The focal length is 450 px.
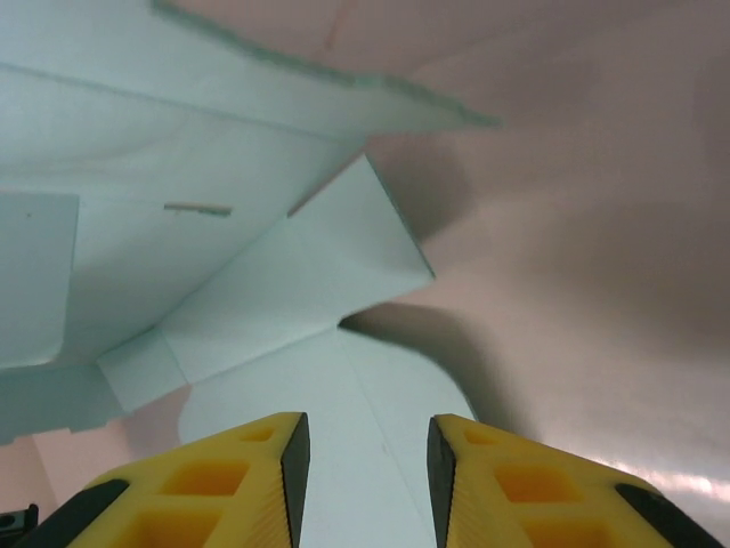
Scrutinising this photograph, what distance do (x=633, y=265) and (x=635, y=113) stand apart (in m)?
0.031

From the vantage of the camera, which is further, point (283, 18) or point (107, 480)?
point (283, 18)

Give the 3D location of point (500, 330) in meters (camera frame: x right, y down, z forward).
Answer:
(0.037, 0.015, 0.121)

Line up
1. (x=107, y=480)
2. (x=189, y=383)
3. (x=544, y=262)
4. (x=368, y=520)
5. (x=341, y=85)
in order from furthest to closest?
(x=189, y=383) > (x=368, y=520) > (x=341, y=85) > (x=544, y=262) > (x=107, y=480)

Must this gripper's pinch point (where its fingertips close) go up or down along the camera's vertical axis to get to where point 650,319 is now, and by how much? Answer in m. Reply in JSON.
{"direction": "up", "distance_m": 0.024}

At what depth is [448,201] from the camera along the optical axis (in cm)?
12.1

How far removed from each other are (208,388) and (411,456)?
0.414 feet

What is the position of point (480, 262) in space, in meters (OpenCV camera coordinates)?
(0.031, -0.003, 0.119)

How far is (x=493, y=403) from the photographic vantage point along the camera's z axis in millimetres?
128

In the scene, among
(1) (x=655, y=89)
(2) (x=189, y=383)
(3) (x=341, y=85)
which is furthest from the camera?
(2) (x=189, y=383)

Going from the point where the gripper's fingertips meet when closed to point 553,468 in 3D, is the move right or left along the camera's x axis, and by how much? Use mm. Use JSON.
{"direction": "right", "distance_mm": 28}

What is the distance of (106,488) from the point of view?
62 mm

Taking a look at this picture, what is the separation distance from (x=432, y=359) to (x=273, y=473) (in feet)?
0.261

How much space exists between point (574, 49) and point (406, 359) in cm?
9.5

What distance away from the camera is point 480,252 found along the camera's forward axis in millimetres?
118

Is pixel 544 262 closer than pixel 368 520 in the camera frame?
Yes

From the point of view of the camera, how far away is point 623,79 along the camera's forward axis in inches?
3.50

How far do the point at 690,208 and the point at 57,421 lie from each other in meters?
0.321

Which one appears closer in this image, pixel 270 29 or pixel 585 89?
pixel 585 89

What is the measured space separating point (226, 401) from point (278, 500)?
6.65 inches

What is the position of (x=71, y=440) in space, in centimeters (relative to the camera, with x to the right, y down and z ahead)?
(-32.1, 18.2, 48.8)

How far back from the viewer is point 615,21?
8.7 centimetres

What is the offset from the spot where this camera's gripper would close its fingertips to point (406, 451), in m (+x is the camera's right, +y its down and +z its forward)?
(0.014, 0.028, 0.061)

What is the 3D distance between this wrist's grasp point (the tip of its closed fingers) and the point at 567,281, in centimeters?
5.8

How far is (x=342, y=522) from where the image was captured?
0.629 ft

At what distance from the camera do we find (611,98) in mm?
91

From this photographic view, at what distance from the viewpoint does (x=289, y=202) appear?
0.539 ft
